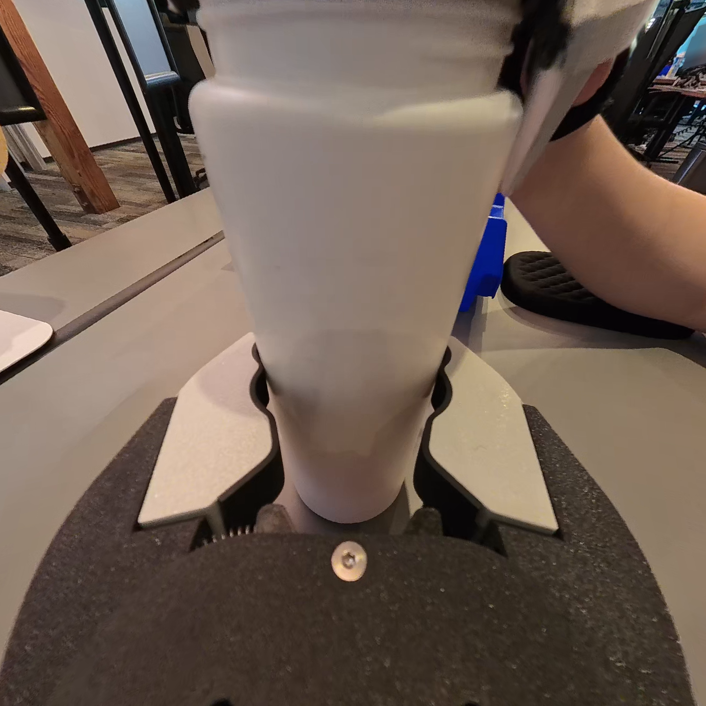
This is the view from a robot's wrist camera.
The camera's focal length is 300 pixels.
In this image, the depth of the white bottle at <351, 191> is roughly 2.0 inches.
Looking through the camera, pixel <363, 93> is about 1.7 inches away.
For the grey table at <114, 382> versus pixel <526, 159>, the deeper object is the grey table at <114, 382>.
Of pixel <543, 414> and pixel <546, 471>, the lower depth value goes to pixel <546, 471>.
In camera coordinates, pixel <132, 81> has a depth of 161.1 inches.
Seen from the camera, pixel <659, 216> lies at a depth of 8.0 inches.
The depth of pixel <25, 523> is 6.5 inches.
